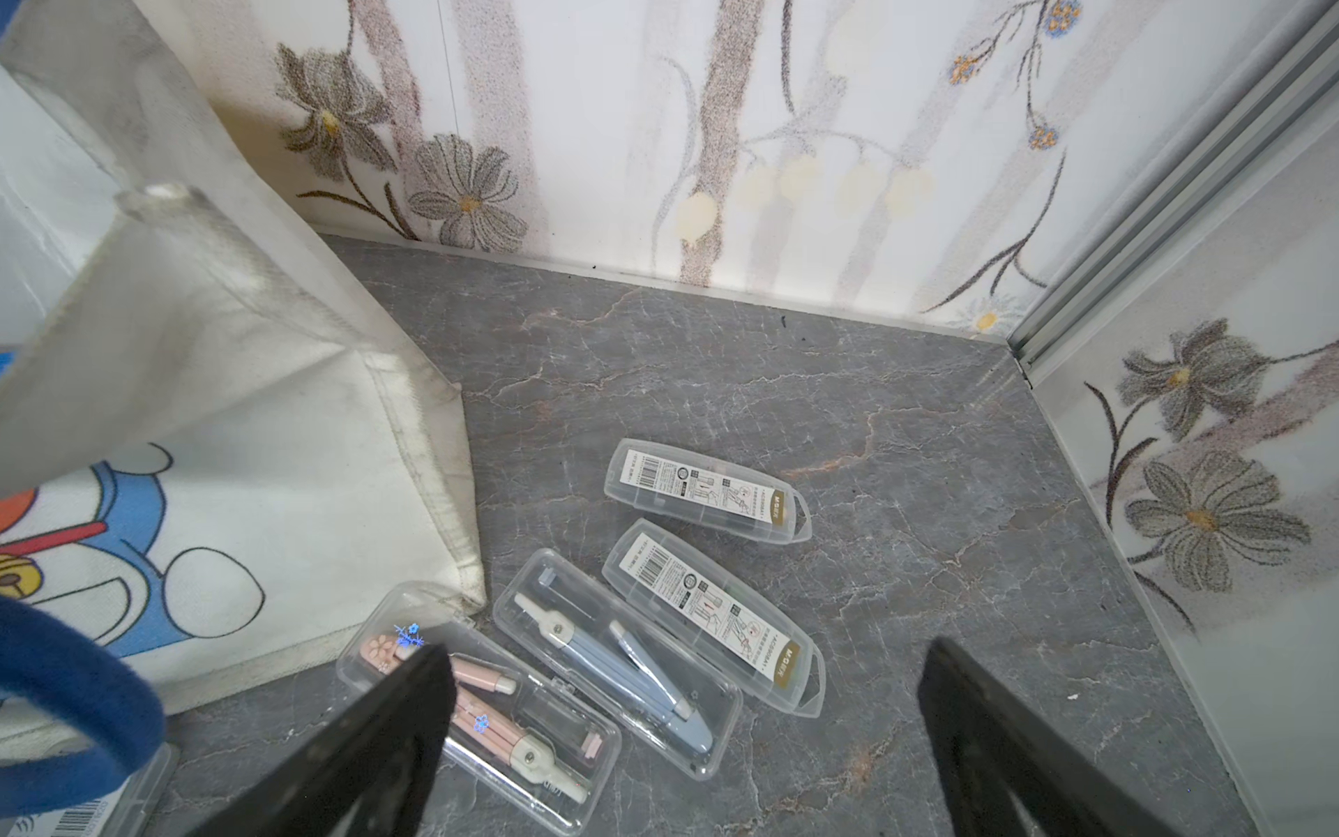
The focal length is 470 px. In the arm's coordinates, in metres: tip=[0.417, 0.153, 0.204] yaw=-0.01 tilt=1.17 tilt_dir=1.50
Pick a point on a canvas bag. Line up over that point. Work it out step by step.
Canvas bag: at (234, 425)
Where the gripper would land: (624, 771)
Gap right in the image: about -0.140 m
Gap up in the image: about 0.068 m
Image right, in the arm's axes = (cos(yaw), sin(yaw)) = (cos(-0.01), sin(-0.01)) = (1.000, -0.010)
Image up, in the arm's axes = (-sin(yaw), cos(yaw)) = (0.010, 1.000)
Move = gap right * image right + gap up * image up = -0.140 * (1.000, -0.010) + 0.068 * (0.010, 1.000) = (-0.139, 0.069) m
Goal = tip + move = (0.417, 0.153) + (-0.139, 0.069) = (0.278, 0.222) m
Length of the move = sqrt((-0.139)^2 + 0.069^2) = 0.155 m
Lined up to begin with (within 0.02 m)? 0.155 >= 0.02, so no
